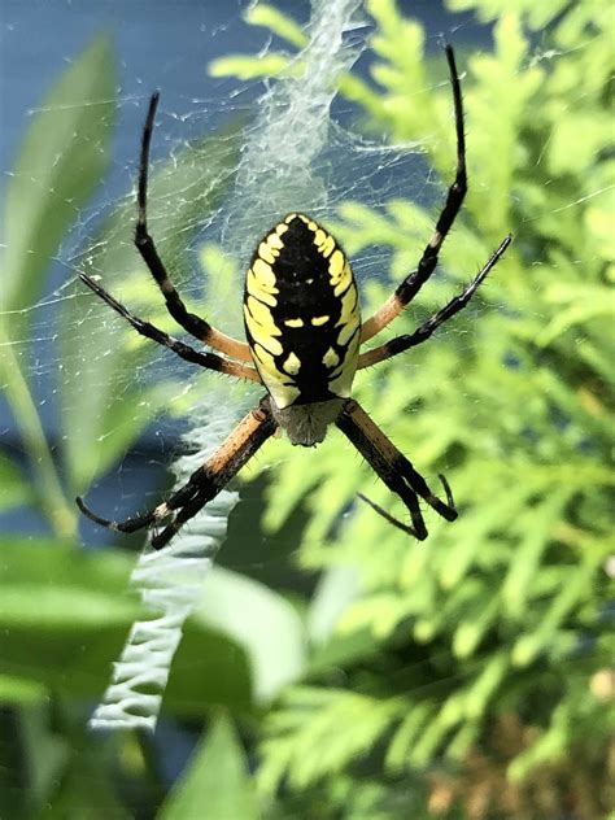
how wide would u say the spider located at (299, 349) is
5 cm
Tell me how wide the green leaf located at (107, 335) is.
2 cm
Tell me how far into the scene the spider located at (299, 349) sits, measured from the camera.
14 cm
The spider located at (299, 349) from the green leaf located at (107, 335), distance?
5 cm
